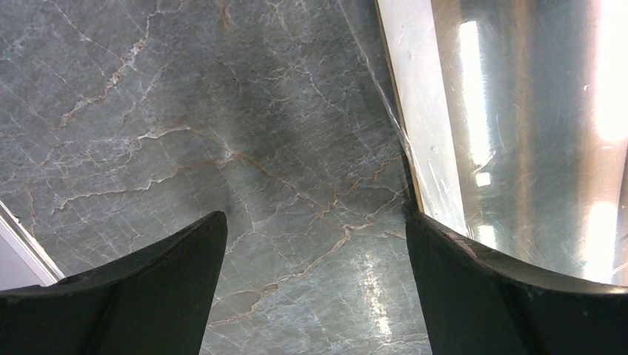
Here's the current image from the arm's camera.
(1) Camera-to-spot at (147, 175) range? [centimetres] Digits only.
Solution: 14.8
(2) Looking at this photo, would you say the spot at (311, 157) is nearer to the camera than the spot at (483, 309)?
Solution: No.
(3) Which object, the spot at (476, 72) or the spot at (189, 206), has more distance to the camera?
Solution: spot at (189, 206)
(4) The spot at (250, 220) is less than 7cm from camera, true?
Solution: No.
